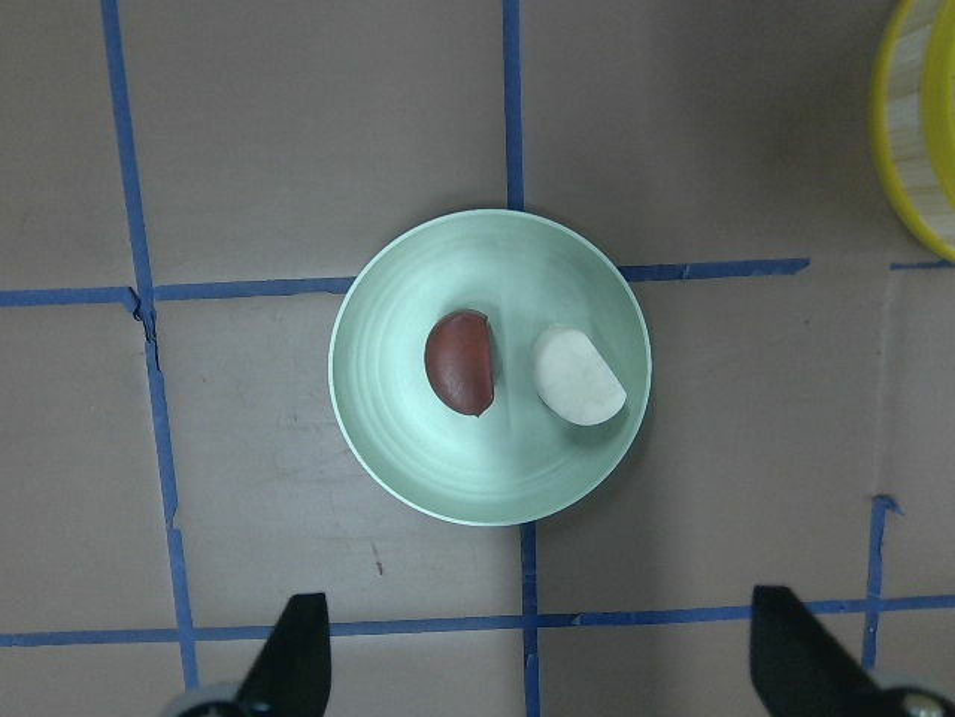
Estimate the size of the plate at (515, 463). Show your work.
Physical size ≈ 19.7 cm
Edge pixels: (329, 367), (649, 367)
Size in pixels = 649 − 329 = 320 px
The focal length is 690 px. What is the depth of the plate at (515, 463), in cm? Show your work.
Depth = focal length × physical size / size in pixels = 690 × 19.7 / 320 = 42.5 cm
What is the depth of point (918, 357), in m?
0.454
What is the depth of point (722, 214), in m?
0.436
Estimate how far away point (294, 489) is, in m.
0.467
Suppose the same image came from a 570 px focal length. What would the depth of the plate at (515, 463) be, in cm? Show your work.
Depth = focal length × physical size / size in pixels = 570 × 19.7 / 320 = 35.1 cm
